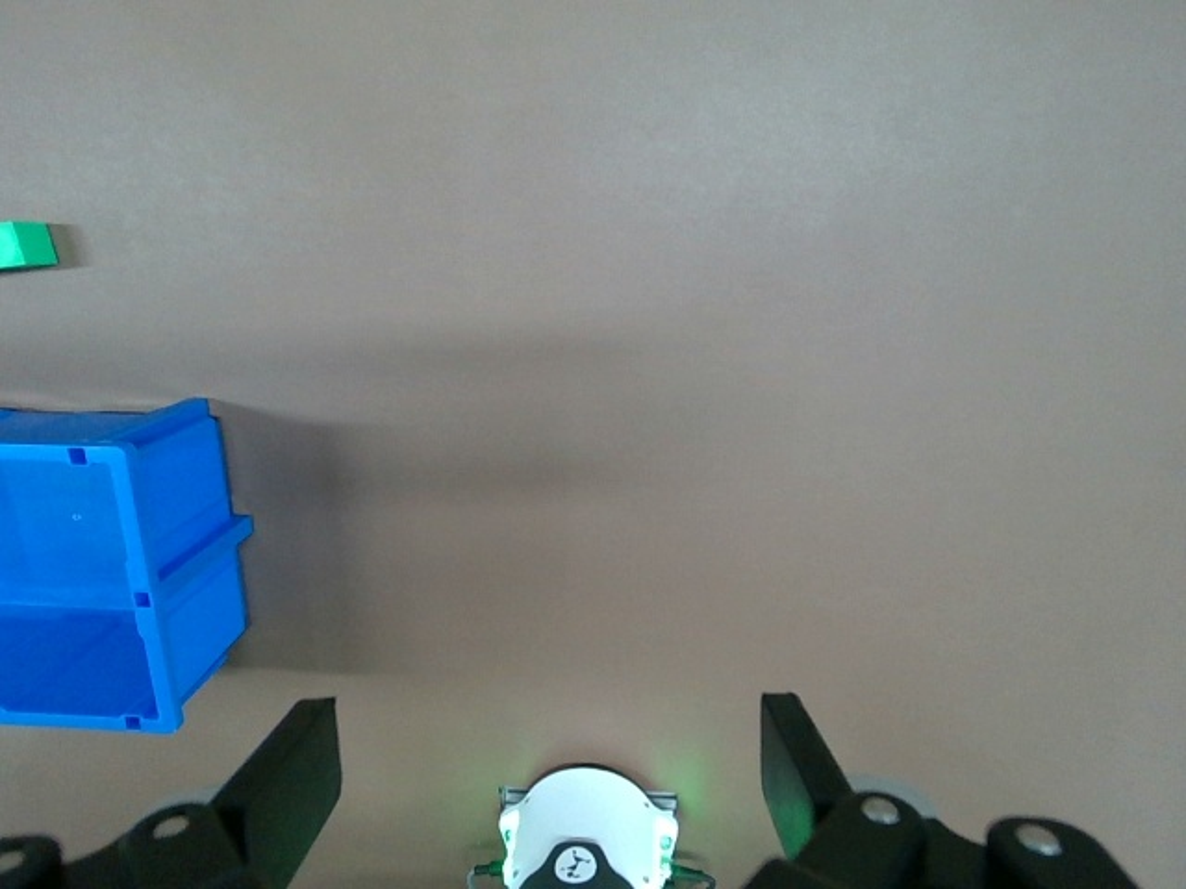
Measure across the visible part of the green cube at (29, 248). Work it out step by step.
True span ~ 3.9 cm
Endpoints: (29, 221), (29, 269)
Span in pixels = 269 - 221 = 48 px
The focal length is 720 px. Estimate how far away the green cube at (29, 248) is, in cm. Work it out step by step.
Distance from the camera = focal length * true span / span in pixels = 720 * 3.9 / 48 = 58.5 cm
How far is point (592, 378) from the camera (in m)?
0.620
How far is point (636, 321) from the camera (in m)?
0.602
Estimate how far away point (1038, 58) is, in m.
0.517
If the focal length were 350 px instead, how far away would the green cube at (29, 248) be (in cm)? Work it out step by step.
Distance from the camera = focal length * true span / span in pixels = 350 * 3.9 / 48 = 28.4 cm
